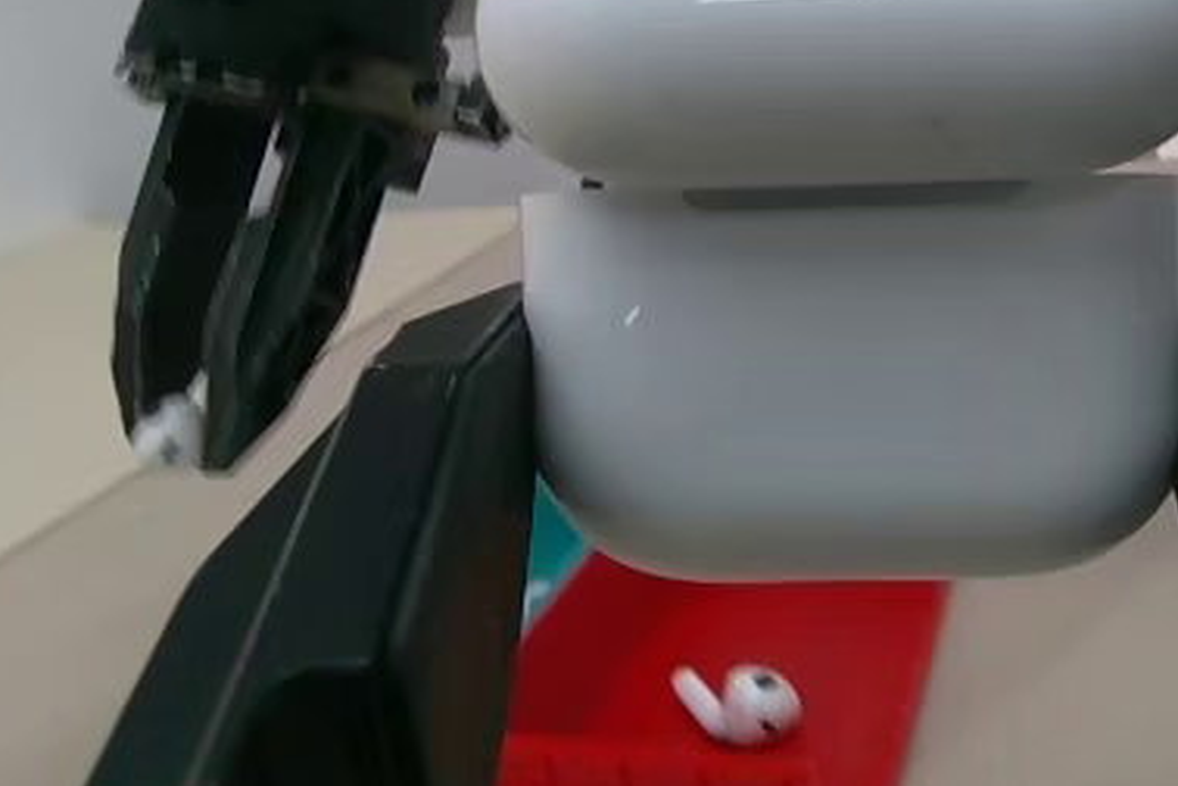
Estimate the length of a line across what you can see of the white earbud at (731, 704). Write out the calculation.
True span ~ 2.4 cm
Edge pixels: (684, 704), (799, 704)
Span in the image = 799 - 684 = 115 px
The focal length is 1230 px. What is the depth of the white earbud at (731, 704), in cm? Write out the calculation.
Distance = focal length * true span / span in the image = 1230 * 2.4 / 115 = 25.7 cm
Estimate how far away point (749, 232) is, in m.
0.087
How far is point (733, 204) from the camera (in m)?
0.087
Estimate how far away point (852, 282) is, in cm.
8.7
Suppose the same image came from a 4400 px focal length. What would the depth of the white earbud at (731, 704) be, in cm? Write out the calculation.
Distance = focal length * true span / span in the image = 4400 * 2.4 / 115 = 91.8 cm
